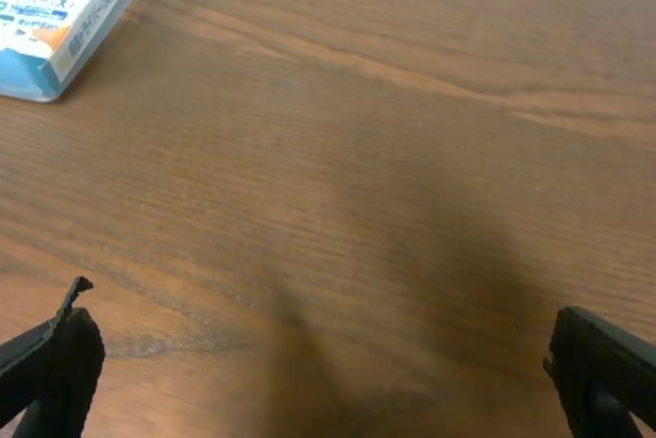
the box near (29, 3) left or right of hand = left
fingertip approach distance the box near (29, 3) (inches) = 8.7
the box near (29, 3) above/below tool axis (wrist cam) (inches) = 1.9 up
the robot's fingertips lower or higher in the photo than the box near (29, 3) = lower
